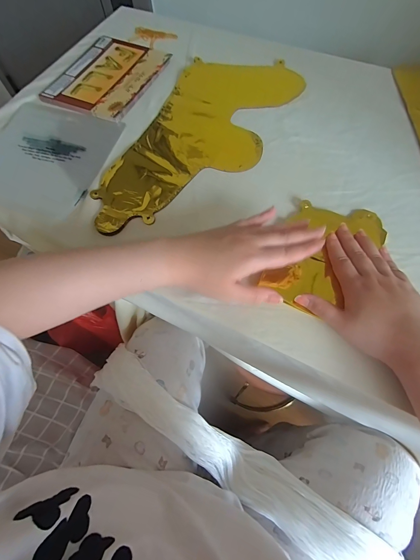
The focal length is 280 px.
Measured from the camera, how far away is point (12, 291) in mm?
294

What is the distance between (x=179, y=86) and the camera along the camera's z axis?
0.52m

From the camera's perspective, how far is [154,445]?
454 mm

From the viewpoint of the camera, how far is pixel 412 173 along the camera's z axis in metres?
0.41

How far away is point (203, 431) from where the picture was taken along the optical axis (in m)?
0.48

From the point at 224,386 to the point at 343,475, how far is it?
57.8 centimetres

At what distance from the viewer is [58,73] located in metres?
0.54

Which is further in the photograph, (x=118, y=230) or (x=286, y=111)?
(x=286, y=111)

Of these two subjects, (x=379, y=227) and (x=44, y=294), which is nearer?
(x=44, y=294)

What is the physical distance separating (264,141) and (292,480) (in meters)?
0.54

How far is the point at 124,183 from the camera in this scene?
1.380 feet

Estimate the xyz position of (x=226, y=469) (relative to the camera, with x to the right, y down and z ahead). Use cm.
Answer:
(2.9, 32.5, 48.8)

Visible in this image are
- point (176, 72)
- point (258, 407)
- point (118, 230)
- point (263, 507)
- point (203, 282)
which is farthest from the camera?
point (258, 407)

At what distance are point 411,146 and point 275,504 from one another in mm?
583

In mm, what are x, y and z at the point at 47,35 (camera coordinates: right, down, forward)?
(-891, -1344, 1559)

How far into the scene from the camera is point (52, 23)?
1535 millimetres

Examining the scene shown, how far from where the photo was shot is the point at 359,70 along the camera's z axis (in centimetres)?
52.1

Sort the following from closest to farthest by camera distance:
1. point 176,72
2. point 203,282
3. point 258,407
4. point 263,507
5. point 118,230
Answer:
point 203,282 < point 118,230 < point 263,507 < point 176,72 < point 258,407

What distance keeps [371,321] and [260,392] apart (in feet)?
2.59

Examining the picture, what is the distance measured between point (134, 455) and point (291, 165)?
1.650 ft

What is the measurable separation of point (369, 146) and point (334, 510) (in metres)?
0.55

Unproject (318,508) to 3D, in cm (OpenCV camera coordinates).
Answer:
(16.0, 33.6, 41.8)
